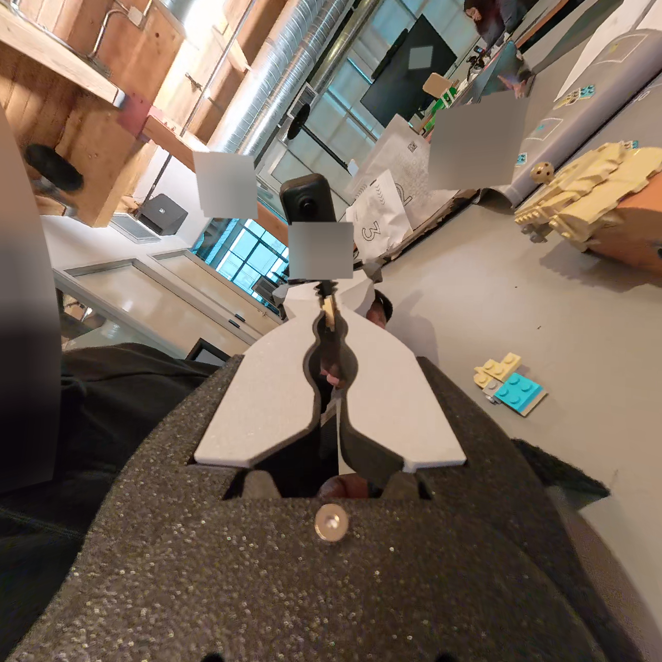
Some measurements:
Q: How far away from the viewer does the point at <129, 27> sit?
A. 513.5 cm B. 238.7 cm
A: B
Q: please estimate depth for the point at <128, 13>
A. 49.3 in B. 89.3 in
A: B
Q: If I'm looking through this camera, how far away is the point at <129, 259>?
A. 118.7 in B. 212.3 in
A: A
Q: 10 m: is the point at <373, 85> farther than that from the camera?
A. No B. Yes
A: A
